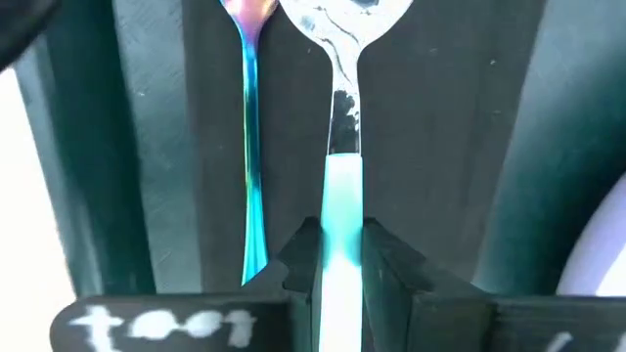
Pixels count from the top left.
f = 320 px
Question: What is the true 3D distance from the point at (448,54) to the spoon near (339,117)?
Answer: 5.2 cm

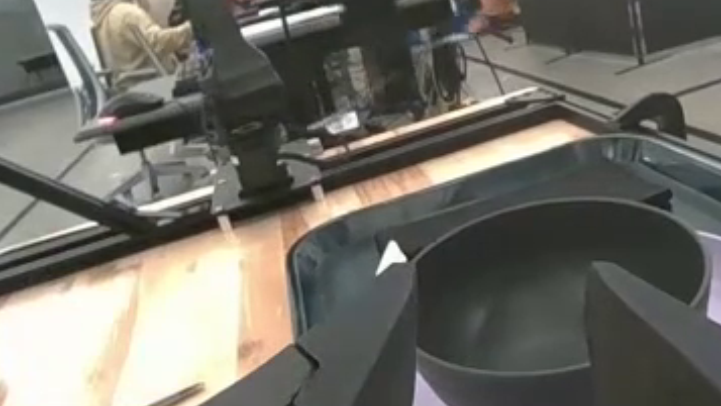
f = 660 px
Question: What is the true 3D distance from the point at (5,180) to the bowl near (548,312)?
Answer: 61.4 cm

